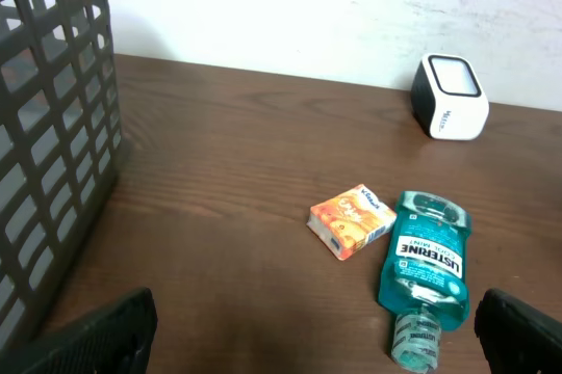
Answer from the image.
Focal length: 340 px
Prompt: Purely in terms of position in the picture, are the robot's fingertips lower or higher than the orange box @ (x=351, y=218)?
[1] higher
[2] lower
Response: [2] lower

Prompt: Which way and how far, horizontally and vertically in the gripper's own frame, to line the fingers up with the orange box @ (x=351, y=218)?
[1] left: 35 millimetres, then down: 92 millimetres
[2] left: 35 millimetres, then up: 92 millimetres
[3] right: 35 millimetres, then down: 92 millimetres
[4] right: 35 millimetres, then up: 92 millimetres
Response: [3] right: 35 millimetres, then down: 92 millimetres

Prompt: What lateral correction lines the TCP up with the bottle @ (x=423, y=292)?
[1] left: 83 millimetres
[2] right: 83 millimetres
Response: [2] right: 83 millimetres

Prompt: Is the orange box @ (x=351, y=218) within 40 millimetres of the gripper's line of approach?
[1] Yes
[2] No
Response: [2] No

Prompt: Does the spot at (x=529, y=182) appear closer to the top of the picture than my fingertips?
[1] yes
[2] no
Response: [1] yes

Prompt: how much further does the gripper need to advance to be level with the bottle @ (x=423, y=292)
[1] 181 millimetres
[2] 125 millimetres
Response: [2] 125 millimetres

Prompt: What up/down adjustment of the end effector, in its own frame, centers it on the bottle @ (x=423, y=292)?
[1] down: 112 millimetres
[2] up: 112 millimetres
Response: [1] down: 112 millimetres

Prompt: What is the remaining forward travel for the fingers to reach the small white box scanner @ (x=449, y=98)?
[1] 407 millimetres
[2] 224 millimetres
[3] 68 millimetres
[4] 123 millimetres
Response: [1] 407 millimetres

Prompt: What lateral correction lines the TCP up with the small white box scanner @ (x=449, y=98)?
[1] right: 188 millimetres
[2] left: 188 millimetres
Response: [1] right: 188 millimetres

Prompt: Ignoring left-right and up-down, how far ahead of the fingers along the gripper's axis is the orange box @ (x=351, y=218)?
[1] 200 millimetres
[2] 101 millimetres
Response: [1] 200 millimetres

